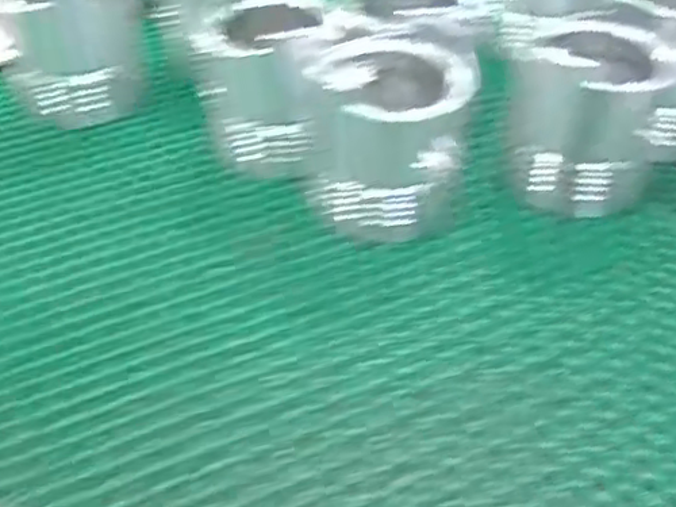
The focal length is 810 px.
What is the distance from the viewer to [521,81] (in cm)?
48.6

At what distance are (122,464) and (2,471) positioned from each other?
52mm

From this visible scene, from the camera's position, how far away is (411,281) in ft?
1.421

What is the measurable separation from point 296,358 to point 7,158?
25.3 centimetres

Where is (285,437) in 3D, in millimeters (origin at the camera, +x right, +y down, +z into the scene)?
(-24, 83, 366)

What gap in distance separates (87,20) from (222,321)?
9.02 inches

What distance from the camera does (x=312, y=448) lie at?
1.187 ft

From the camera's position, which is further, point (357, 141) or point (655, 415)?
point (357, 141)

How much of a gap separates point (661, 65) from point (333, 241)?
20.3cm

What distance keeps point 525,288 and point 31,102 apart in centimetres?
34.3

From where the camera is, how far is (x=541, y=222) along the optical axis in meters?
0.463

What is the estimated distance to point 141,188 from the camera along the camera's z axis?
49.6 centimetres

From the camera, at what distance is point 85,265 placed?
0.445 m

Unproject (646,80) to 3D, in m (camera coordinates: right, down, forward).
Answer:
(0.171, -0.096, 0.456)

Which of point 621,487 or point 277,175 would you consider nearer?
point 621,487

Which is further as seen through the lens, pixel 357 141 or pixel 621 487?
pixel 357 141

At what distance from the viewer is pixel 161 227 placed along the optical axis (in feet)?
1.533

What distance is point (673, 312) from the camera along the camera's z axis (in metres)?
0.419

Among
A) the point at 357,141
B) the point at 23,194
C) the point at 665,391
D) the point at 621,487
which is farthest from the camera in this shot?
the point at 23,194

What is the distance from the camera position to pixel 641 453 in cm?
35.7

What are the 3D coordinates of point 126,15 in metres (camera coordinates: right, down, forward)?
(-0.139, -0.156, 0.529)

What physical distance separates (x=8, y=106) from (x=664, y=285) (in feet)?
1.407

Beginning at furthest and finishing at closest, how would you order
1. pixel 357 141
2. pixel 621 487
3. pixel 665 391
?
pixel 357 141 → pixel 665 391 → pixel 621 487
